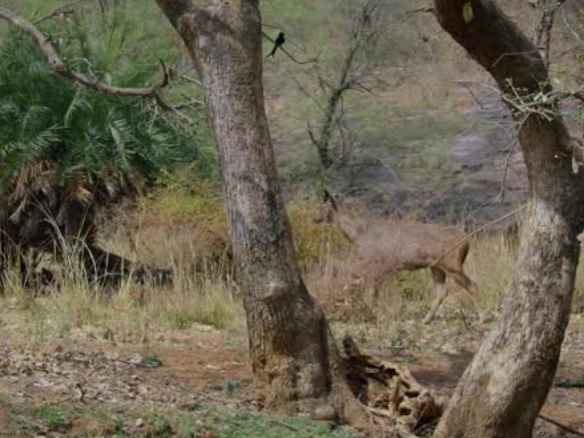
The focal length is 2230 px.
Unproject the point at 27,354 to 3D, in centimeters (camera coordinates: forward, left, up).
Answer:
(1552, 184, -94)

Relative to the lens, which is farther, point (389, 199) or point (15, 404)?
point (389, 199)

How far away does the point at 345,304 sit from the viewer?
2117 centimetres

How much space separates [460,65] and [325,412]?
28.2m

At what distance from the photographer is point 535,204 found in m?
12.3

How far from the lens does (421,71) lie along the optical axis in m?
39.5

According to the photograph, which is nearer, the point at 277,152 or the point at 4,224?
the point at 4,224

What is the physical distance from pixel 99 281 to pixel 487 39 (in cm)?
1083

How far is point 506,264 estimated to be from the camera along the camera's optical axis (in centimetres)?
2424

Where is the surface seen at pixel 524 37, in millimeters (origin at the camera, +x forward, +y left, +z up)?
(12047, -1254, 974)

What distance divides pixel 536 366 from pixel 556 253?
2.20 feet

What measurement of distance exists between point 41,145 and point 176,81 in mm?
3109

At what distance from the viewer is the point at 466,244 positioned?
22087mm

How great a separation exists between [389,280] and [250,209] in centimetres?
923

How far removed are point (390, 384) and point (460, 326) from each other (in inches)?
268

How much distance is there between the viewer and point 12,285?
2148 cm

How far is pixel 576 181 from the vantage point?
12200mm

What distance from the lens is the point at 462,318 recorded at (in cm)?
2168

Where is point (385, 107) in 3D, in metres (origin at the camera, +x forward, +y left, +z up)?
(38.40, -1.60, 1.92)

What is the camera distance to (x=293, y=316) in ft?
42.9

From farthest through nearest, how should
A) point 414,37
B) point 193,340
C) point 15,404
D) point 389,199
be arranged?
1. point 414,37
2. point 389,199
3. point 193,340
4. point 15,404

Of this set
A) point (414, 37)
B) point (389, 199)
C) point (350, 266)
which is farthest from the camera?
point (414, 37)

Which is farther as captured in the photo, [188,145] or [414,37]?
[414,37]
